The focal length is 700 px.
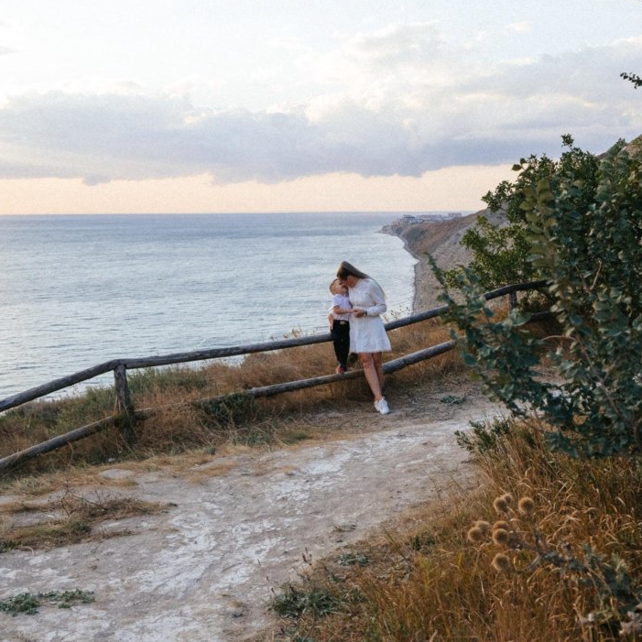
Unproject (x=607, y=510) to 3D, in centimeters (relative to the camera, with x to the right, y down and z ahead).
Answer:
(160, 106, 392)

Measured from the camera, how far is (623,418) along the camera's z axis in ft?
10.6

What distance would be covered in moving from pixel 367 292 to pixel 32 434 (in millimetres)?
6777

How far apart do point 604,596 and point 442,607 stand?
81 centimetres

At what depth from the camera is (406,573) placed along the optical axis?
4126mm

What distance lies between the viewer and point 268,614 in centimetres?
407

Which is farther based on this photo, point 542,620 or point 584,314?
point 584,314

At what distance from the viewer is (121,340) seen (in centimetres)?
3615

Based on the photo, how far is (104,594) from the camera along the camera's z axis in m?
4.50

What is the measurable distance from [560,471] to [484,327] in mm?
1612

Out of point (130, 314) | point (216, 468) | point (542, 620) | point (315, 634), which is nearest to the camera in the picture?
point (542, 620)

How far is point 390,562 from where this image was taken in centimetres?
440

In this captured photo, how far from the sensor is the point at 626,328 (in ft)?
10.2

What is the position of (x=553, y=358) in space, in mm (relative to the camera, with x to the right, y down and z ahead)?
(1145, 185, 3452)

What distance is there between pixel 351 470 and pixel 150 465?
2.14 meters

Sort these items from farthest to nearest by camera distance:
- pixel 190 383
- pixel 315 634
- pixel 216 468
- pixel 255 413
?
pixel 190 383 → pixel 255 413 → pixel 216 468 → pixel 315 634

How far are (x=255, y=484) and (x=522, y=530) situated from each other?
10.6ft

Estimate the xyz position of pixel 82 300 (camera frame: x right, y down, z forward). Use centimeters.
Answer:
(-1891, -160, 5557)

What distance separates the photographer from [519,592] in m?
3.35

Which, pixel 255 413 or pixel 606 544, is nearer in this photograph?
pixel 606 544

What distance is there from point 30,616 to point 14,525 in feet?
5.87

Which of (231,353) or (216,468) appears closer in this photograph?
(216,468)

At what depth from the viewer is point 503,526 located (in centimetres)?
365
